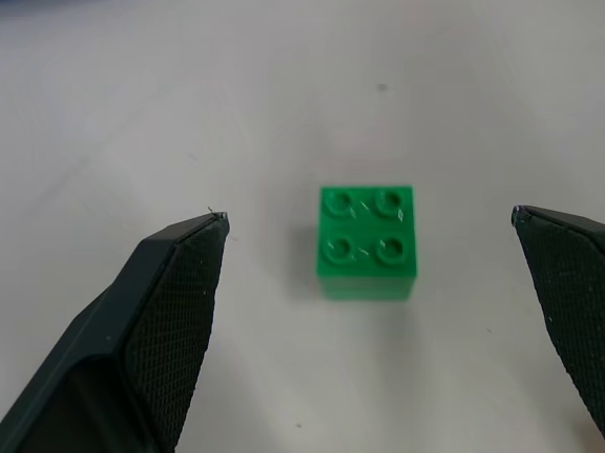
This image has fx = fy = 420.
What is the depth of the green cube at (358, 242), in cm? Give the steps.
Actual span ≈ 3.1 cm
Opposite edges: (318, 242), (415, 242)
Span in the image = 415 − 318 = 97 px
Distance = focal length × actual span / span in the image = 420 × 3.1 / 97 = 13.4 cm
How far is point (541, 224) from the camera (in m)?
0.09
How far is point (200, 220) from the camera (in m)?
0.09
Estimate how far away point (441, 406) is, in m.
0.14
